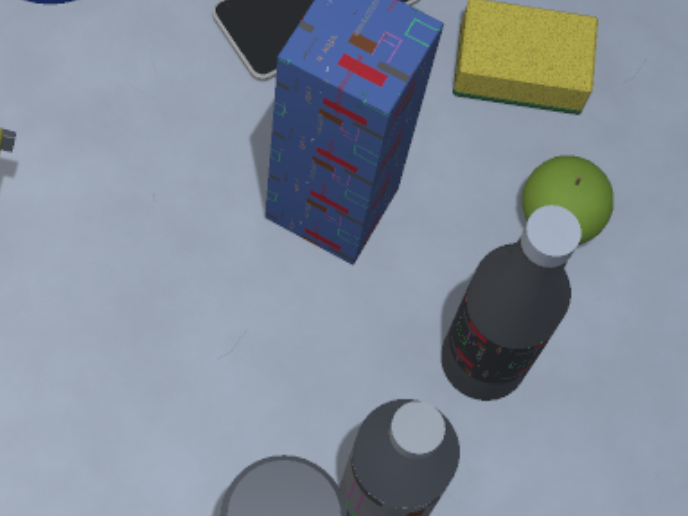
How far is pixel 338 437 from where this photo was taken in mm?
1010

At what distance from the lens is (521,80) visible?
1076mm

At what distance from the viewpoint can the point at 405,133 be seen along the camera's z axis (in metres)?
0.951

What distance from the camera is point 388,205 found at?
3.526ft

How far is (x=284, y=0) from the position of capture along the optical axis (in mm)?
1119

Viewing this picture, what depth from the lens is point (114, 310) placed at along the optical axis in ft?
3.380

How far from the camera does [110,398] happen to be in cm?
100.8

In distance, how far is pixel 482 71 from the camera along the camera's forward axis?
1075 mm

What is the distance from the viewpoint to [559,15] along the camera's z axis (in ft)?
3.599
